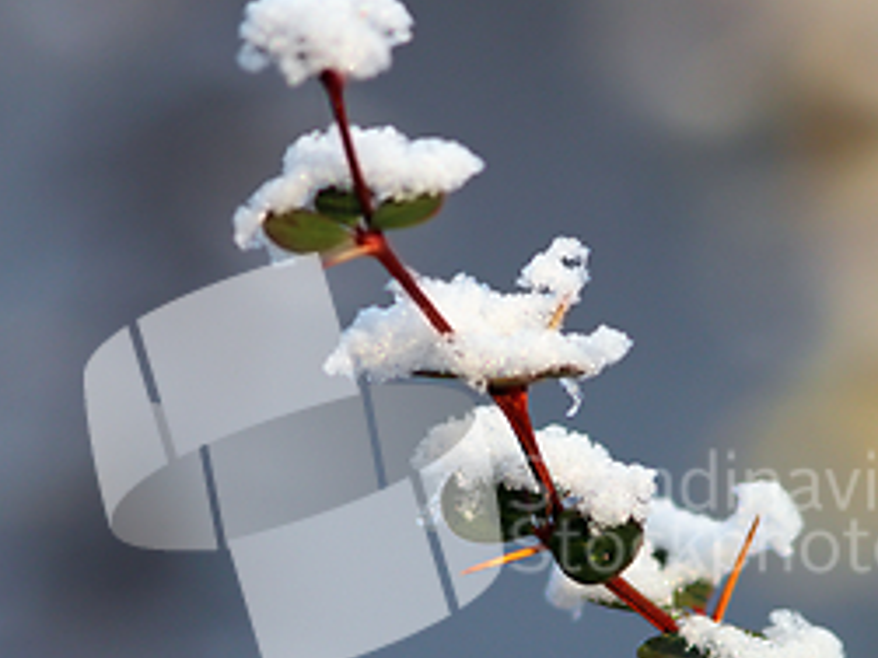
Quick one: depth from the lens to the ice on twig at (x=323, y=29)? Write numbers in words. fourteen centimetres
